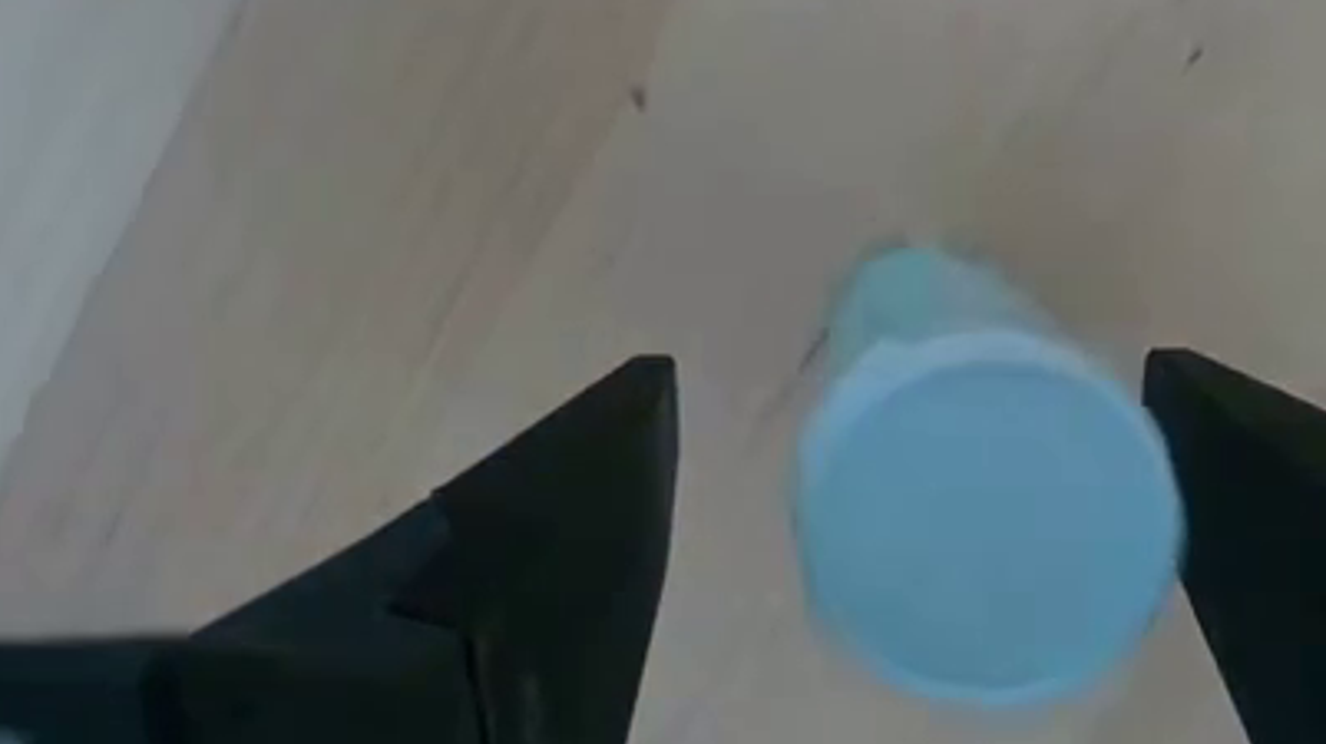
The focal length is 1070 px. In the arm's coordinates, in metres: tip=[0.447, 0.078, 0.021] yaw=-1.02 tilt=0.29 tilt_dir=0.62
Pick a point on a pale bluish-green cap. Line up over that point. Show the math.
Pale bluish-green cap: at (987, 507)
Spot straight below the gripper: (922, 407)
Error right in the picture ≈ 0.001 m
Error up in the picture ≈ 0.002 m
Picture right, in the arm's axes = (cos(yaw), sin(yaw)) = (cos(-1.02), sin(-1.02)) = (0.523, -0.852)
Picture up, in the arm's axes = (-sin(yaw), cos(yaw)) = (0.852, 0.523)
Move = error right × picture right + error up × picture up = 0.001 × (0.523, -0.852) + 0.002 × (0.852, 0.523) = (0.002, 0.000) m
Target = tip + move = (0.447, 0.078) + (0.002, 0.000) = (0.449, 0.078) m
Distance to move = √(0.002² + 0.000²) = 0.002 m
Lined up to begin with (within 0.02 m)? 0.002 < 0.02, so yes
